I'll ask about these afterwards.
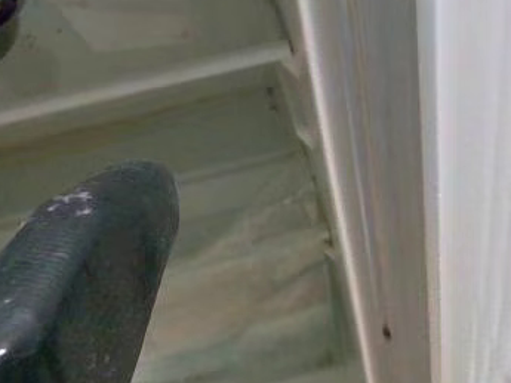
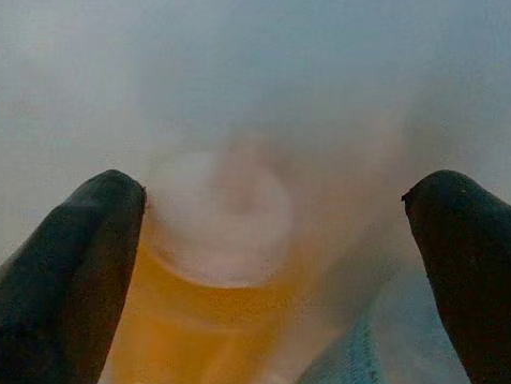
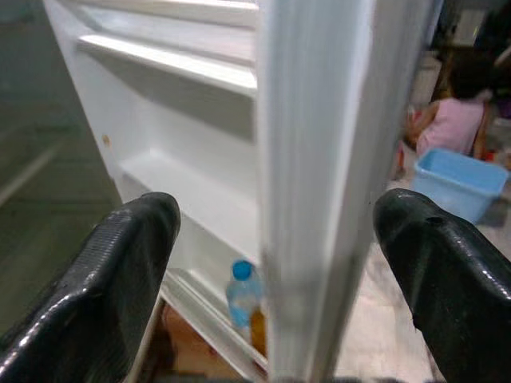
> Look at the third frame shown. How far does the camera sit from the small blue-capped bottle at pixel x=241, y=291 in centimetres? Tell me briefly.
It's about 50.3 cm away.
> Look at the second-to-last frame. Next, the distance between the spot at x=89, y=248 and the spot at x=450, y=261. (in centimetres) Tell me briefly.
Close to 6.5 cm.
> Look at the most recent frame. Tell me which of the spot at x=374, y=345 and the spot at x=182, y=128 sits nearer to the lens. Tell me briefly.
The spot at x=182, y=128 is nearer the lens.
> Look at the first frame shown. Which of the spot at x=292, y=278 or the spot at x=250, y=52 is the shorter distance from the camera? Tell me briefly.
Should be the spot at x=250, y=52.
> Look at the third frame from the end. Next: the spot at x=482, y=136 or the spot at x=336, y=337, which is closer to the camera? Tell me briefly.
The spot at x=482, y=136 is closer.
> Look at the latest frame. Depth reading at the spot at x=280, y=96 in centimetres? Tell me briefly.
I'd say 20.5 cm.
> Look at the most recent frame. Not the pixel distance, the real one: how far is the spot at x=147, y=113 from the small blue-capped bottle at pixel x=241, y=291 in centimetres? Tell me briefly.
I get 31.7 cm.
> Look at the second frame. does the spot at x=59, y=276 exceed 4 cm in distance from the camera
Yes.
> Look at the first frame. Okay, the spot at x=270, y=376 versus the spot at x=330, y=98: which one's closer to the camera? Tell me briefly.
The spot at x=330, y=98 is closer to the camera.
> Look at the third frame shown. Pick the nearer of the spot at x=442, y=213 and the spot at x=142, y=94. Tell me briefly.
the spot at x=442, y=213
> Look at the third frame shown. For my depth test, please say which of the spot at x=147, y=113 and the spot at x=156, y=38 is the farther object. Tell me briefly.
Probably the spot at x=147, y=113.
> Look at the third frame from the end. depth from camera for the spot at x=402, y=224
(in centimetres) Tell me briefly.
About 32.2 cm from the camera.
